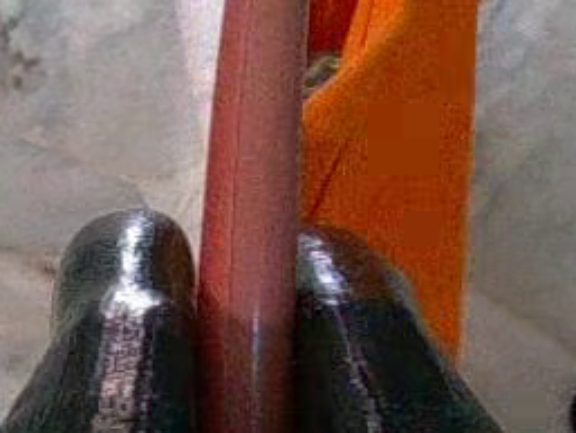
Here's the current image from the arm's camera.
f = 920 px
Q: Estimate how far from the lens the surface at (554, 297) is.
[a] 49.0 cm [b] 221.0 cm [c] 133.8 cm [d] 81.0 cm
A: d
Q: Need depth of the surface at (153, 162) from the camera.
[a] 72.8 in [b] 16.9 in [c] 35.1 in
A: c
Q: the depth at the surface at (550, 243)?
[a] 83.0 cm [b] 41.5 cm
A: a
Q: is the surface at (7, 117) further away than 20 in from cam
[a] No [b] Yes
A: b
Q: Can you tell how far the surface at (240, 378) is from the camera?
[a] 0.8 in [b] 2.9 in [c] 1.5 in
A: b
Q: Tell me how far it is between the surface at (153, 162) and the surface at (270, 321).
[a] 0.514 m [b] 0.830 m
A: b
